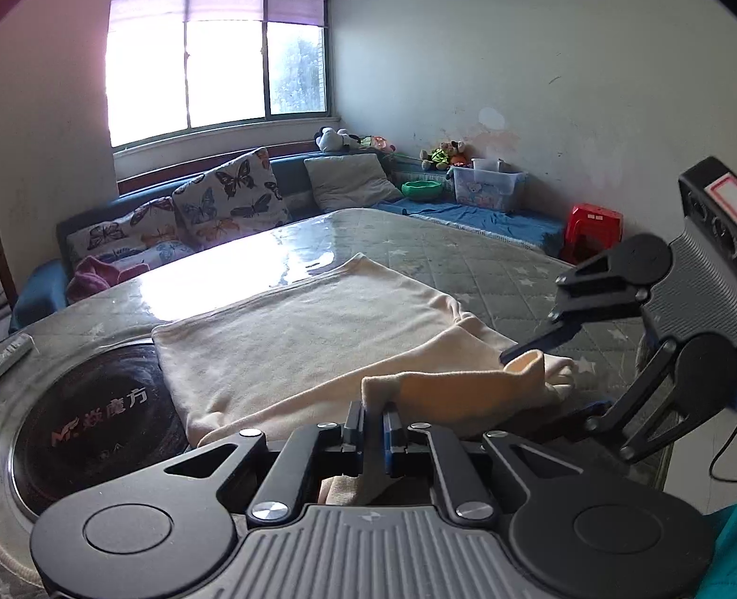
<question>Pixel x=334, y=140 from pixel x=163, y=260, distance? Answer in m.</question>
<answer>1.47</answer>
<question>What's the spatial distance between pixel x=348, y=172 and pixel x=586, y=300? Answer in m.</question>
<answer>2.18</answer>
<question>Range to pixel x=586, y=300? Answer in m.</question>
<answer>0.20</answer>
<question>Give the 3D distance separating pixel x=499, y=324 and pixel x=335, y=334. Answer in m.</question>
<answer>0.16</answer>
